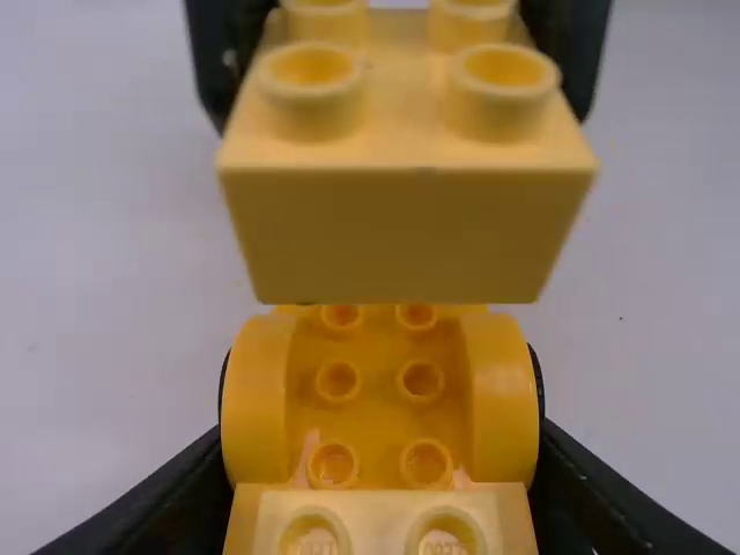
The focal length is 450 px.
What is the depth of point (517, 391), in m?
0.076
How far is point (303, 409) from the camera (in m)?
0.085
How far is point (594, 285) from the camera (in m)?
0.132
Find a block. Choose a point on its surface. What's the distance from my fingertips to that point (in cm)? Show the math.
Where the fingertips would meet: at (382, 445), depth ≈ 9.5 cm
Block: at (397, 170), depth ≈ 4.7 cm
Forward = object depth − fingertip depth = 4.7 − 9.5 = -4.8 cm
Right of the fingertips ≈ 0.1 cm
Down from the fingertips ≈ -4.6 cm
Straight-line distance = √(forward² + right² + down²) = √((-4.8)² + 0.1² + (-4.6)²) = 6.6 cm
